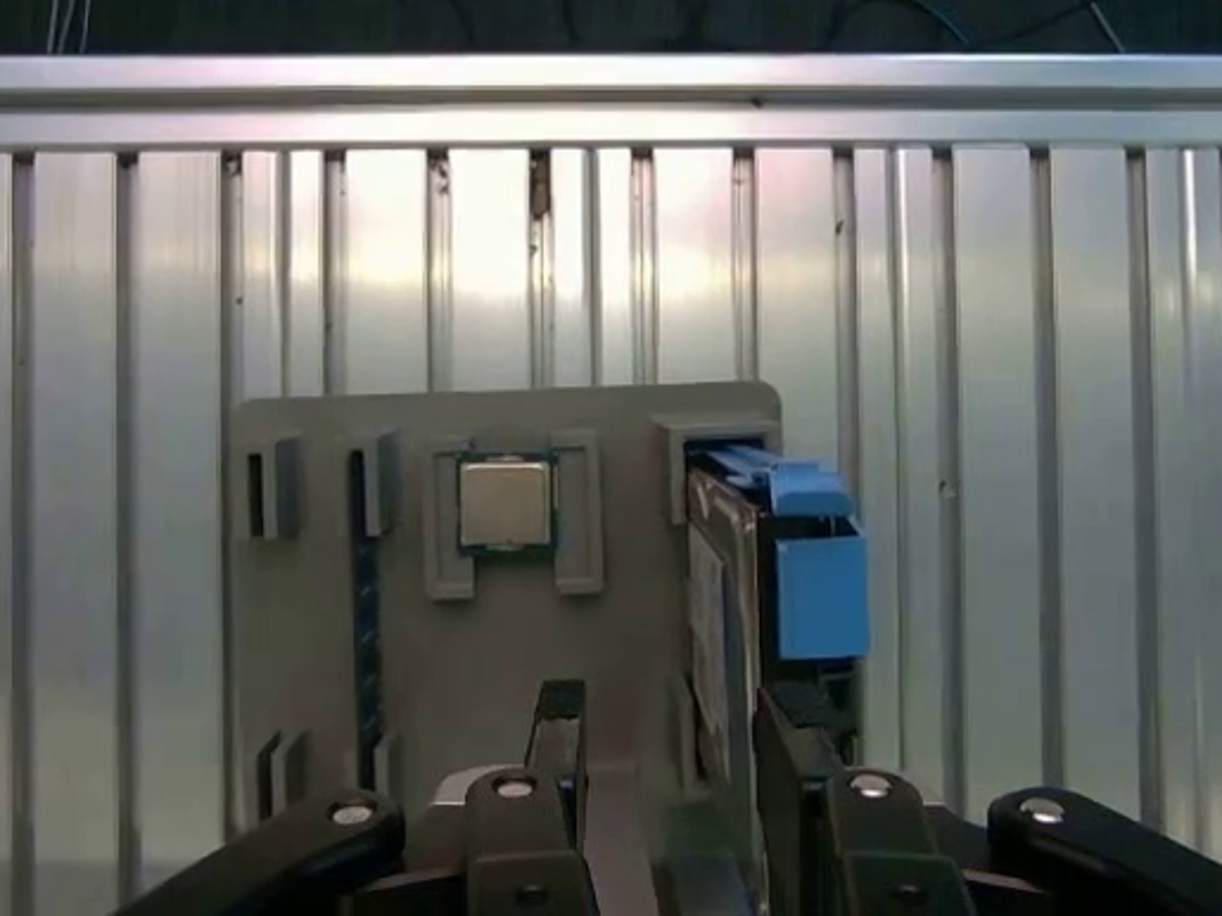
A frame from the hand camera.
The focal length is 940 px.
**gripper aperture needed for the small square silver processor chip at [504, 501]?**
About 3.4 centimeters

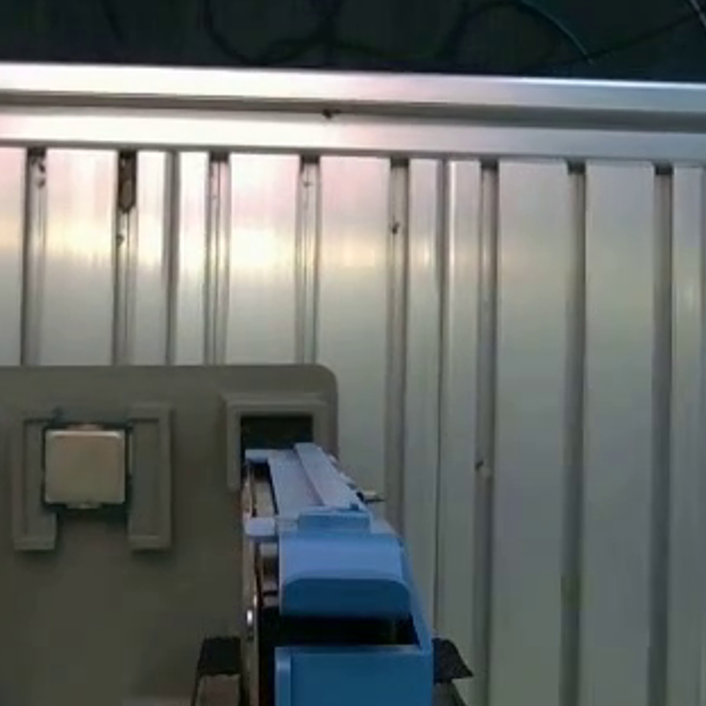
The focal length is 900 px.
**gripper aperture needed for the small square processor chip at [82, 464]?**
About 3.3 centimeters

